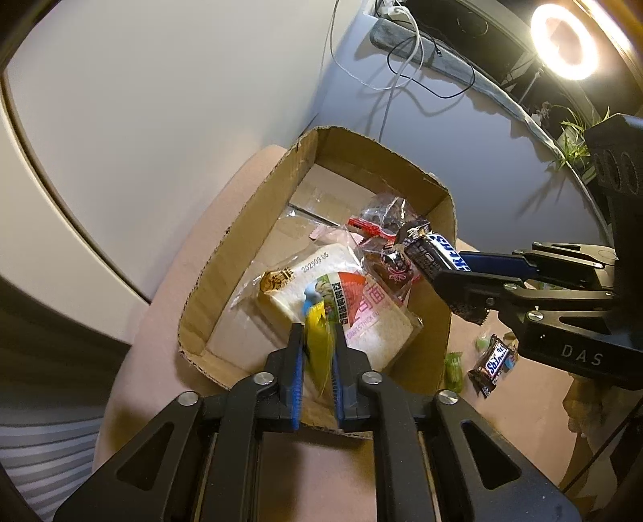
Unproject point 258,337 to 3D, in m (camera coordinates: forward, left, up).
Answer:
(0.183, 0.045, -0.054)

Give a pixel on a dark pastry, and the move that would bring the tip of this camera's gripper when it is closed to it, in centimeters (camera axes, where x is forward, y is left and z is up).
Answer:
(385, 209), offset (10.0, -6.7, 9.2)

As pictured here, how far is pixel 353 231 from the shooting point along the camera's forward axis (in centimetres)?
23.9

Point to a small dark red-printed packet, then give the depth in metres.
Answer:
(397, 266), 0.208 metres

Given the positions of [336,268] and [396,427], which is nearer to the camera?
[396,427]

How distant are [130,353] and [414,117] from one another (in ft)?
2.315

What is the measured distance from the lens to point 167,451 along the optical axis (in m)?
0.041

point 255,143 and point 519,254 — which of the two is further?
point 255,143

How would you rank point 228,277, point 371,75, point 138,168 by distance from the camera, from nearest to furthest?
point 138,168 < point 228,277 < point 371,75

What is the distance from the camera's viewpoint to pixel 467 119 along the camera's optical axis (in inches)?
17.88

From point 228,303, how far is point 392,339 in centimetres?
13.1

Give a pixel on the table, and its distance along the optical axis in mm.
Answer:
(168, 321), 172 mm

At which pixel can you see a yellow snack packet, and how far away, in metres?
(317,341), 0.111 metres

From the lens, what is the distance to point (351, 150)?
25.7 centimetres

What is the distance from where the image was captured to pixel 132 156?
3.89 inches

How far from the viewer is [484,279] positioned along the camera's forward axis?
4.31 inches

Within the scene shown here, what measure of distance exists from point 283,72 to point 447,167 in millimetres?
548

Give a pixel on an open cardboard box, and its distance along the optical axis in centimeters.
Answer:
(240, 225), 16.3 centimeters

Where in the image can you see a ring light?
[565, 40]

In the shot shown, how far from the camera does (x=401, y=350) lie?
0.579ft

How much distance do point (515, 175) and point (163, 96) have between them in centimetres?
79.7

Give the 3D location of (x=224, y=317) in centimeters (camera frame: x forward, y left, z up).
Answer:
(18.2, 7.2, -3.9)

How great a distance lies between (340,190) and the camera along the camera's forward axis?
0.272m
